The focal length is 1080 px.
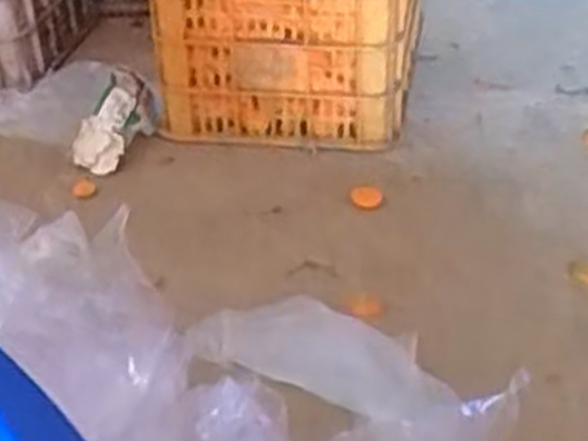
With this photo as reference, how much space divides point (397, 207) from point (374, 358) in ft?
1.222

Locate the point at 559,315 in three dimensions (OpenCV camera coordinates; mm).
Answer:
(287, 102, 1193)

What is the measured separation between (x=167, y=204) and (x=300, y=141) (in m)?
0.204

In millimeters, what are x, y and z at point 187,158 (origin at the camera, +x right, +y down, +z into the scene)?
(-151, -89, 1524)

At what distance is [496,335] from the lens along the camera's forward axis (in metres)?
1.210

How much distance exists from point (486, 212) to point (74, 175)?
1.847 ft

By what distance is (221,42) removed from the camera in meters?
1.469

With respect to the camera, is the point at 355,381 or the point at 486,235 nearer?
the point at 355,381

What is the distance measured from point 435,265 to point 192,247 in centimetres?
32.2

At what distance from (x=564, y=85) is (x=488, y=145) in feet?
0.941

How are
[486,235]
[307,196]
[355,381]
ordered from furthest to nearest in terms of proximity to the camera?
[307,196] > [486,235] > [355,381]

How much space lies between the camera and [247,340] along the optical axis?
1100mm

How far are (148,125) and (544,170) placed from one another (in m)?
0.552

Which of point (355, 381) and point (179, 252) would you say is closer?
point (355, 381)

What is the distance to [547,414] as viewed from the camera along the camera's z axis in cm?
101.0

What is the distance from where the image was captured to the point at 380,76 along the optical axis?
4.816 feet

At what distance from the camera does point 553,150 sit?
145.9cm

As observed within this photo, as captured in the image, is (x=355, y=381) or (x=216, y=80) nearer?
(x=355, y=381)

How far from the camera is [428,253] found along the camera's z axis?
1.312 meters

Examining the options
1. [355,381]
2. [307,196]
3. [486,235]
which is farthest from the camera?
[307,196]

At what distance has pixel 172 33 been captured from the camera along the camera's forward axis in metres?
1.496

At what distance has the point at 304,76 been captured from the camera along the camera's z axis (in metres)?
1.470

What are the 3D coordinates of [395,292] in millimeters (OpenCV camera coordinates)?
(121, 85, 1299)
